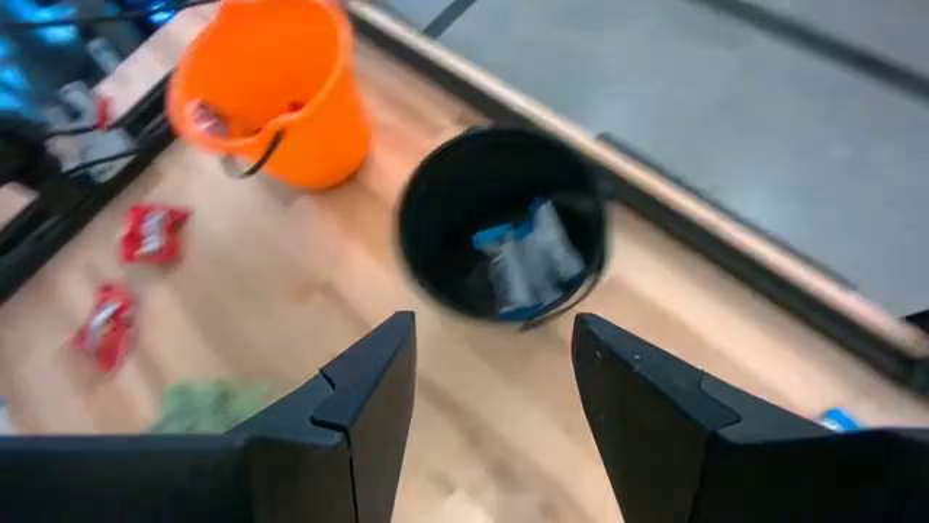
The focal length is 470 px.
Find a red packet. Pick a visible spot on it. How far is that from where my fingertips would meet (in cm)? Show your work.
Where the fingertips would meet: at (508, 338), depth ~ 10.9 cm
Red packet: at (105, 334), depth ~ 48.0 cm
Forward = object depth - fingertip depth = 48.0 - 10.9 = 37.1 cm
Right of the fingertips ~ -37.7 cm
Down from the fingertips ~ 6.0 cm
Distance = sqrt(forward**2 + right**2 + down**2) = sqrt(37.1**2 + (-37.7)**2 + 6.0**2) = 53.2 cm
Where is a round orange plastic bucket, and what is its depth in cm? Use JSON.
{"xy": [266, 60], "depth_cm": 47.2}
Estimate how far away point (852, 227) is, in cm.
114.8
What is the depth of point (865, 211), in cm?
115.6
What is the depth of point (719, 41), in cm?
141.9
